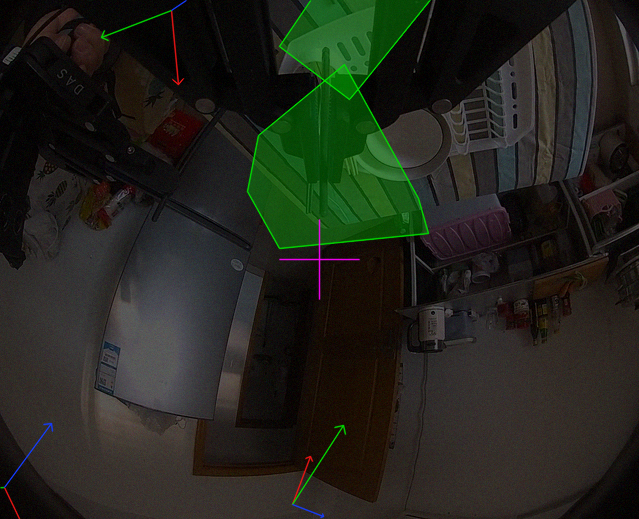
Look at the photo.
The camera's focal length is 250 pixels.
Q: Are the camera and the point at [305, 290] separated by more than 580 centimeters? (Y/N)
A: N
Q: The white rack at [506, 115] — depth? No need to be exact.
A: 29 centimeters
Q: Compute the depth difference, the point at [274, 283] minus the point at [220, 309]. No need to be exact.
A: 251 centimeters
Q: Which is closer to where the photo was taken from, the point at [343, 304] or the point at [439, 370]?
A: the point at [439, 370]
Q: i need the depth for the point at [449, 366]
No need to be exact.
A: 128 centimeters
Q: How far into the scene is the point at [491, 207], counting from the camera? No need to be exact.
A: 107 centimeters
